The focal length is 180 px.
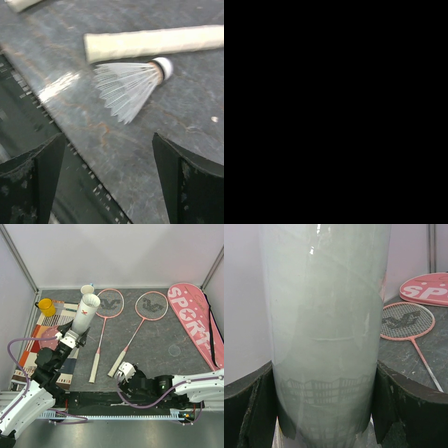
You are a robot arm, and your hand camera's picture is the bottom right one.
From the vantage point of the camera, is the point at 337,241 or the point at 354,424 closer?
the point at 337,241

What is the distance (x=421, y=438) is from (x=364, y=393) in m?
0.040

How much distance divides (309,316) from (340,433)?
0.069 metres

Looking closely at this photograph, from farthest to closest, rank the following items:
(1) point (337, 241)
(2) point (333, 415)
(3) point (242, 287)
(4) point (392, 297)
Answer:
(4) point (392, 297)
(3) point (242, 287)
(2) point (333, 415)
(1) point (337, 241)

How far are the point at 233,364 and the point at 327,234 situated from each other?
2.246 feet

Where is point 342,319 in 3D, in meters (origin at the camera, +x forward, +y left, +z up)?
(0.083, -0.003, 0.007)

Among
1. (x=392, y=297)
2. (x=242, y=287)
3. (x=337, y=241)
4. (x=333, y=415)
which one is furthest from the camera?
(x=392, y=297)

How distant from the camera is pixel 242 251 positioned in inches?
20.27

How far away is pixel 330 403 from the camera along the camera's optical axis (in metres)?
0.095

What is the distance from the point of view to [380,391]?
0.330ft

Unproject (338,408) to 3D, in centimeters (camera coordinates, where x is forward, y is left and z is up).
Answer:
(9.7, -0.2, -3.9)

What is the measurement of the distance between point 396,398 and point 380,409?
22 millimetres

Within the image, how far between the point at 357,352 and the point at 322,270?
42 millimetres

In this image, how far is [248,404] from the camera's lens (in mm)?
78

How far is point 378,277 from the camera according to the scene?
86mm

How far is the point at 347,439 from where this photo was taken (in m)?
0.106

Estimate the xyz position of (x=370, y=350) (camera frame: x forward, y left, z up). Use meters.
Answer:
(0.097, -0.018, -0.008)

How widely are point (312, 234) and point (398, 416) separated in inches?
3.33

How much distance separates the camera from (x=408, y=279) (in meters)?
0.871

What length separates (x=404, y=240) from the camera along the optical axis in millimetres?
770

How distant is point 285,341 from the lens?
8.8 cm

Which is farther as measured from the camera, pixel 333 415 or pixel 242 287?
pixel 242 287

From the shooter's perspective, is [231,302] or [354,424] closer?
[354,424]
